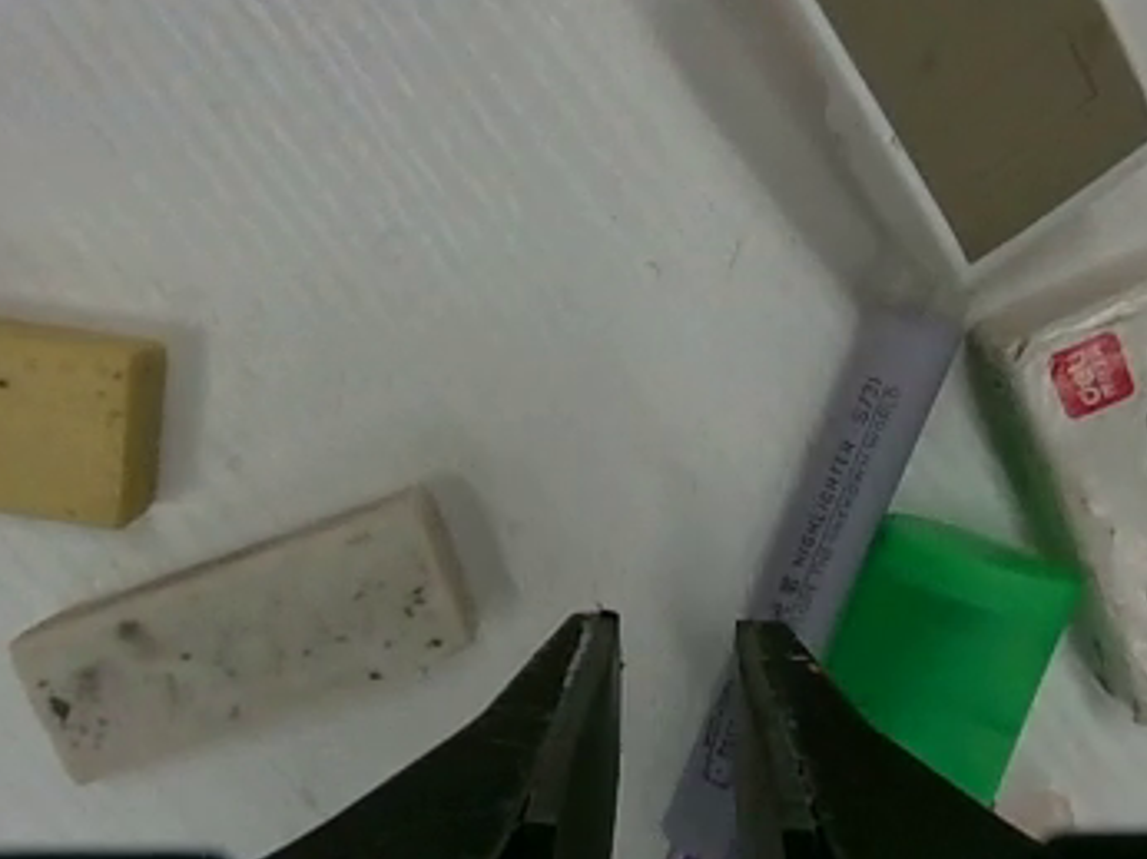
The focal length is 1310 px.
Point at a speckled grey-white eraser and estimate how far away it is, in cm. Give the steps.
Pixel: (246, 638)
Edge pixels: (37, 716), (491, 555)
Apparent size = sqrt((491 - 37)^2 + (716 - 555)^2) = 482 px
True size ≈ 5.9 cm
Depth = focal length * true size / apparent size = 1310 * 5.9 / 482 = 16.0 cm
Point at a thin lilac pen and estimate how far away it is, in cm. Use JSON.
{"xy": [846, 489], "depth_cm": 16.4}
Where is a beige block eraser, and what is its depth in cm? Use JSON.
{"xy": [8, 412], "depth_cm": 15.2}
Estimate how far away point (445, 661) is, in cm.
17.4
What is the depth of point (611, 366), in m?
0.166
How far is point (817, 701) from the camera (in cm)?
11.3
